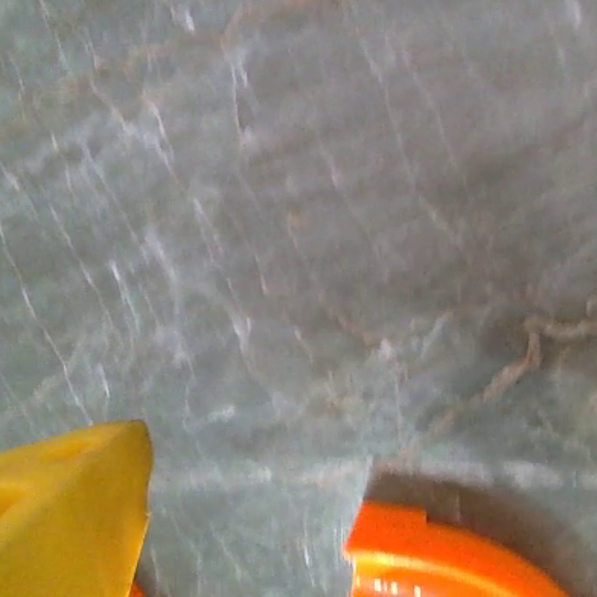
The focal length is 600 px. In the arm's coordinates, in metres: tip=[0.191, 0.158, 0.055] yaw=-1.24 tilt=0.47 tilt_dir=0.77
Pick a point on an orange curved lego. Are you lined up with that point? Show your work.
Orange curved lego: pixel (402, 555)
Spot straight below the gripper: (423, 373)
Gap right in the picture ≈ -0.002 m
Gap up in the picture ≈ -0.035 m
Picture right, in the arm's axes = (cos(yaw), sin(yaw)) = (cos(-1.24), sin(-1.24)) = (0.325, -0.946)
Picture up, in the arm's axes = (-sin(yaw), cos(yaw)) = (0.946, 0.325)
Move = gap right * picture right + gap up * picture up = -0.002 * (0.325, -0.946) + (-0.035) * (0.946, 0.325) = (-0.034, -0.009) m
Goal = tip + move = (0.191, 0.158) + (-0.034, -0.009) = (0.157, 0.149) m
Length of the move = sqrt((-0.034)^2 + (-0.009)^2) = 0.035 m
Lined up (within 0.02 m)? 0.035 >= 0.02, so no
